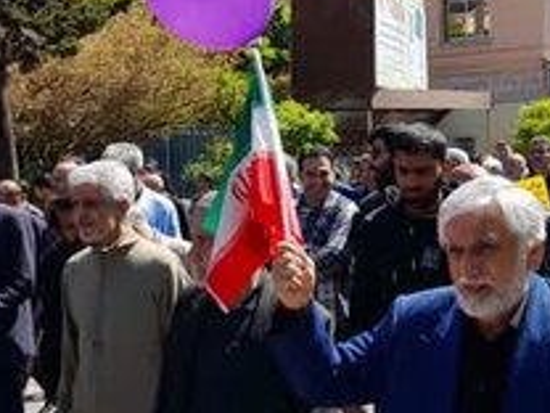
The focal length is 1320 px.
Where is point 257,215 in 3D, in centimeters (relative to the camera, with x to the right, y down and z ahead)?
(-5, 2, 354)

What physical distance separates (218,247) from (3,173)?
14.5 meters

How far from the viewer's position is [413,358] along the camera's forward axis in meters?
3.02

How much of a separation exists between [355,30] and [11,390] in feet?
42.0

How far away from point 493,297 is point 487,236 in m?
0.13

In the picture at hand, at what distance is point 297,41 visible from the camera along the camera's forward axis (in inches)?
683

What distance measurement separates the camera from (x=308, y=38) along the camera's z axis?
1716 cm

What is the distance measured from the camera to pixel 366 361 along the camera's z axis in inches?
128

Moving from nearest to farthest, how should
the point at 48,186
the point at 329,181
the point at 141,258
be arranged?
1. the point at 141,258
2. the point at 329,181
3. the point at 48,186

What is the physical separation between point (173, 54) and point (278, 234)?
1991cm

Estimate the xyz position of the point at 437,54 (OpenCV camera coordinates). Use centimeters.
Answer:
(393, -370, 3248)

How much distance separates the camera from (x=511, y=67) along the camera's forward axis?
31.5 m

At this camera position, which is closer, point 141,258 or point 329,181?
point 141,258

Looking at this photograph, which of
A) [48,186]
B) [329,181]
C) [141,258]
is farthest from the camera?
[48,186]

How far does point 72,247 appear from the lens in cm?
751

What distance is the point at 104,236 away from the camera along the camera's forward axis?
4848 millimetres

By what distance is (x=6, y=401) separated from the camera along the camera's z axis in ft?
15.1

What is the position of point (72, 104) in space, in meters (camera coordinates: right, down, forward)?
(-3.39, -1.70, 21.97)

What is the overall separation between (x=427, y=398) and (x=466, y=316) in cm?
21

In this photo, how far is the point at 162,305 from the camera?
16.1 feet

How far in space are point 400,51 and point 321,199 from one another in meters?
10.8

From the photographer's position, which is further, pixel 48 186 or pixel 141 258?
pixel 48 186
